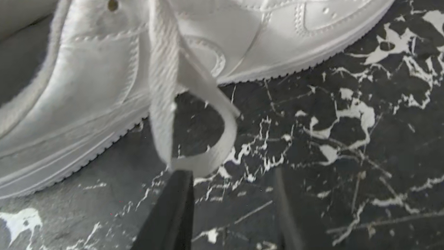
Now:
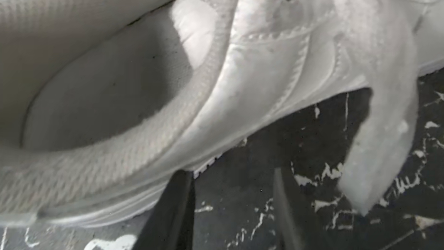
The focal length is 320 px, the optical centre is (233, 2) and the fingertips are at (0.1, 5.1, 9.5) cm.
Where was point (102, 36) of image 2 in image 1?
[1, 36]
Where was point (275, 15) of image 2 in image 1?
[98, 22]
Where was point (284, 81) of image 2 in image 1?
[123, 74]
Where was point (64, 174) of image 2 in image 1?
out of view
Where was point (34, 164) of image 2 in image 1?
out of view
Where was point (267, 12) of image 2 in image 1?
[91, 20]
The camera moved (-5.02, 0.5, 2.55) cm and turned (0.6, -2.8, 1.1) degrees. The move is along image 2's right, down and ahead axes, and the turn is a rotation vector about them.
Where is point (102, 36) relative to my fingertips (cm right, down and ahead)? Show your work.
Same point in image 1: (1, 36)
Lens distortion: small
Corrected for the turn = (1, 36) rotated by (-0.6, 2.8, -1.1) degrees = (24, 42)
Parallax in x = 24 − 102 = -78 px
Pixels from centre = 24 − 233 = -209 px
Depth = (focal length × move right − pixels from centre × move ahead) ÷ parallax = (320 × (-5.02) − (-209) × 2.55) ÷ (-78) = (-1606.4 − (-532.95)) ÷ (-78) = -1073.45 ÷ (-78) = 13.8 cm
Right of the camera = (x − centre x) × depth ÷ focal length = (102 − 233) × 13.8 ÷ 320 = -5.6 cm
Down from the camera = (y − centre y) × depth ÷ focal length = (36 − 2) × 13.8 ÷ 320 = 1.5 cm
From the fingertips = (right, down, depth) − fingertips = (-5.6, 1.5, 13.8) − (0.1, 5.1, 9.5) = (-5.7, -3.6, 4.3) cm
Would the fingertips close on that exact spot? no
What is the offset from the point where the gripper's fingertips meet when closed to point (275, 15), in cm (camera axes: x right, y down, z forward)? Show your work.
Same point in image 1: (98, 22)
Lens distortion: small
Corrected for the turn = (98, 22) rotated by (-0.6, 2.8, -1.1) degrees = (116, 27)
Parallax in x = 116 − 275 = -159 px
Pixels from centre = 116 − 233 = -117 px
Depth = (focal length × move right − pixels from centre × move ahead) ÷ parallax = (320 × (-5.02) − (-117) × 2.55) ÷ (-159) = (-1606.4 − (-298.35)) ÷ (-159) = -1308.05 ÷ (-159) = 8.2 cm
Right of the camera = (x − centre x) × depth ÷ focal length = (275 − 233) × 8.2 ÷ 320 = 1.1 cm
Down from the camera = (y − centre y) × depth ÷ focal length = (15 − 2) × 8.2 ÷ 320 = 0.3 cm
From the fingertips = (right, down, depth) − fingertips = (1.1, 0.3, 8.2) − (0.1, 5.1, 9.5) = (1.0, -4.8, -1.3) cm
Would the fingertips close on that exact spot? no
